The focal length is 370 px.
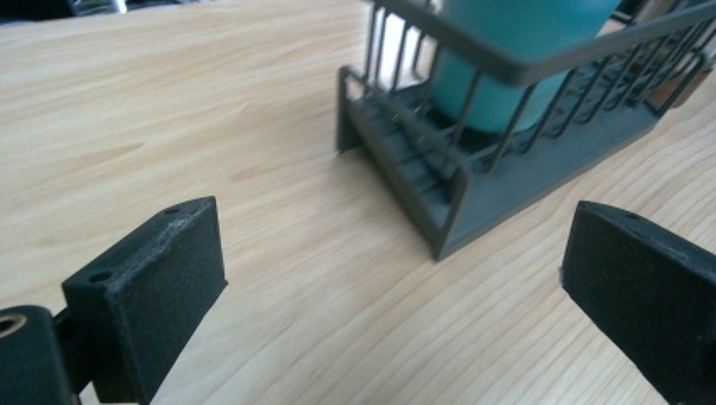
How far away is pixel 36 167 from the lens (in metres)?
0.199

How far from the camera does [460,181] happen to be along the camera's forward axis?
0.151m

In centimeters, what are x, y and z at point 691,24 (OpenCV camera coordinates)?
(16.3, -8.6, 17.7)

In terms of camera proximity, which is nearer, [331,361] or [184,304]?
[184,304]

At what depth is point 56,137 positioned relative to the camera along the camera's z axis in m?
0.217

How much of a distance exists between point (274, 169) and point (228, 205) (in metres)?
0.035

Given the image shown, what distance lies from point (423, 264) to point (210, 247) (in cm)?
12.1

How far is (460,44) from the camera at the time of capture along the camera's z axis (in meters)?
0.132

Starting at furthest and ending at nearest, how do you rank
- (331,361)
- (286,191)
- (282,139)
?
1. (282,139)
2. (286,191)
3. (331,361)

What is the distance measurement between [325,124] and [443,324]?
0.496ft

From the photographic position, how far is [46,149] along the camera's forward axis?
210 mm

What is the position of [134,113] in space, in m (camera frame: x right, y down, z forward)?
(-0.145, -0.058, 0.238)

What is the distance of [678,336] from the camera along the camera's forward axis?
6.2cm

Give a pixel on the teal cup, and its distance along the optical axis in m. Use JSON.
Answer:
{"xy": [517, 24], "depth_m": 0.137}

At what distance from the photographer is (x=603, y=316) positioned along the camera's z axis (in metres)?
0.078

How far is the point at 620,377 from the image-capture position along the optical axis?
6.00 inches

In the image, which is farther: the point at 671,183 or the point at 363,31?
the point at 363,31

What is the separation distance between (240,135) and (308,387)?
0.156m
